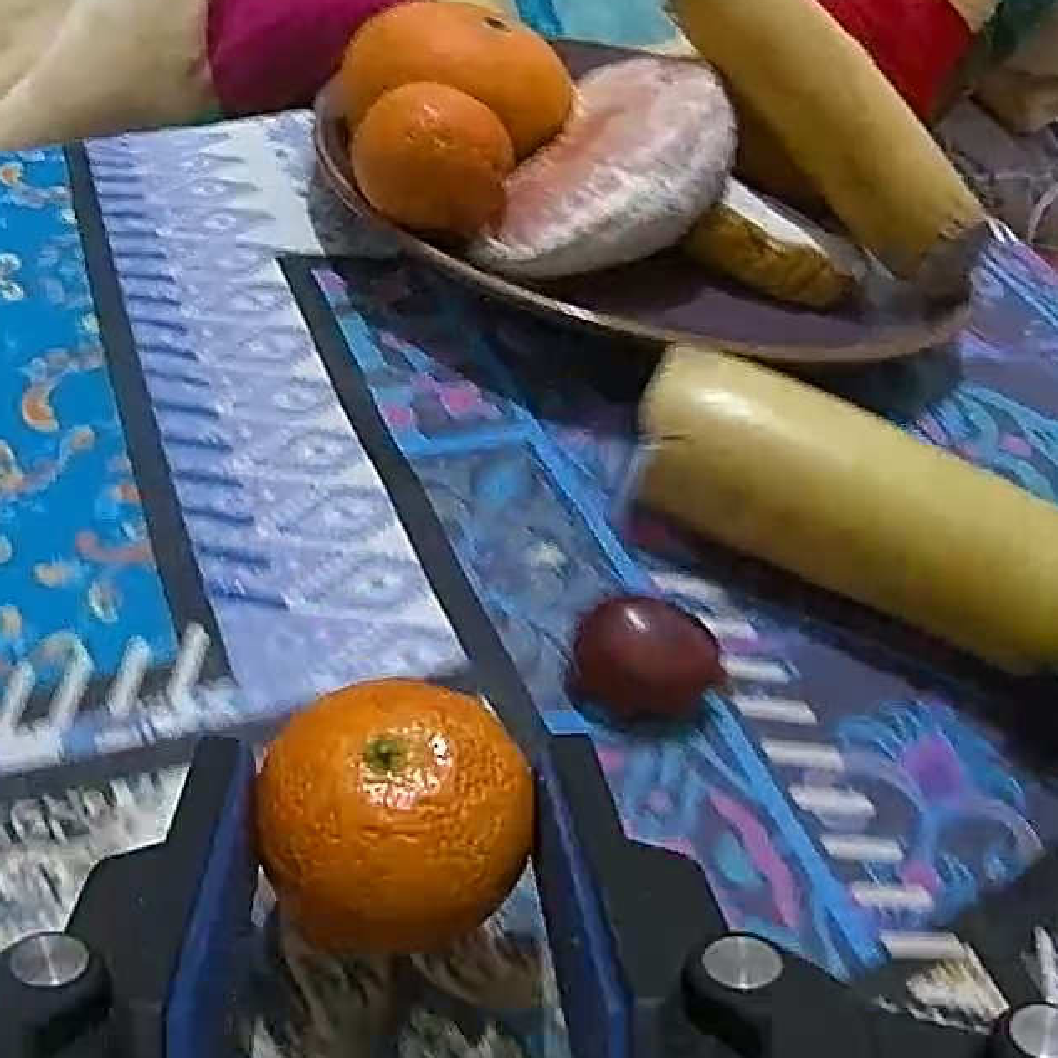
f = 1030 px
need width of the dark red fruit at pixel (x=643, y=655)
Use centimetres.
roughly 2.5 cm
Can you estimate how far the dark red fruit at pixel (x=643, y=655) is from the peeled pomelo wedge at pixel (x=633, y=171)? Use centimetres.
roughly 12.5 cm
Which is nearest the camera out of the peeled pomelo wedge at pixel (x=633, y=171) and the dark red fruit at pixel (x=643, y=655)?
the dark red fruit
